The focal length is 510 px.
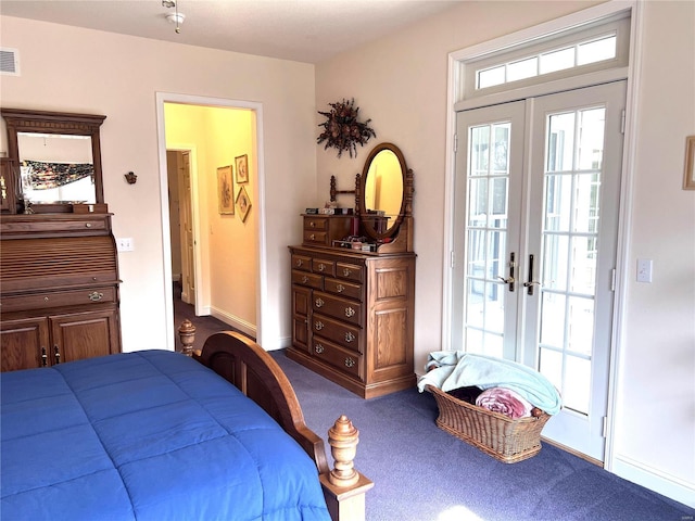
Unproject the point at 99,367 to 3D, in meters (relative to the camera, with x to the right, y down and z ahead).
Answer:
(-1.10, 0.47, 2.25)

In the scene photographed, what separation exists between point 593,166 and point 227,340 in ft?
6.86

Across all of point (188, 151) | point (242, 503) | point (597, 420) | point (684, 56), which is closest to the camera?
point (242, 503)

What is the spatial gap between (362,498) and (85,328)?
8.69 ft

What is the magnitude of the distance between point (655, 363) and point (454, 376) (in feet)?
3.51

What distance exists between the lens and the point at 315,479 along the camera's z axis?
5.03 ft

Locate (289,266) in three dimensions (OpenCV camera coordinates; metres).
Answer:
(-0.56, 0.06, 4.89)

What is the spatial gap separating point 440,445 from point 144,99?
338 cm

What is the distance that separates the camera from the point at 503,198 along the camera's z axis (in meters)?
3.20

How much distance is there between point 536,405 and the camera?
109 inches

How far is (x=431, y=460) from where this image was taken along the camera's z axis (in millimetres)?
2820

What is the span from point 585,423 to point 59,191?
3803mm

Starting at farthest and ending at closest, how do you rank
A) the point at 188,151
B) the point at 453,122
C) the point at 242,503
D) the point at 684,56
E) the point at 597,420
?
the point at 188,151, the point at 453,122, the point at 597,420, the point at 684,56, the point at 242,503

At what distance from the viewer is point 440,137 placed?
11.7 ft

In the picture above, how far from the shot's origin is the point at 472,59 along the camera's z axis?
11.0 ft

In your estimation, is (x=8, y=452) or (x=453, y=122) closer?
(x=8, y=452)

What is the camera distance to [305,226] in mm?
4496

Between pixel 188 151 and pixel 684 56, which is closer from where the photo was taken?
pixel 684 56

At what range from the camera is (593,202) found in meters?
2.72

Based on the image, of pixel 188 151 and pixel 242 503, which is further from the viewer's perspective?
pixel 188 151

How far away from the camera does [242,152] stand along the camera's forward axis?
527 centimetres

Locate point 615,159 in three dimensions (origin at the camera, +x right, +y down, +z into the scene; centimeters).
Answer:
(137, -52, 260)

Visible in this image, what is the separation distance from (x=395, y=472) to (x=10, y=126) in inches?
134
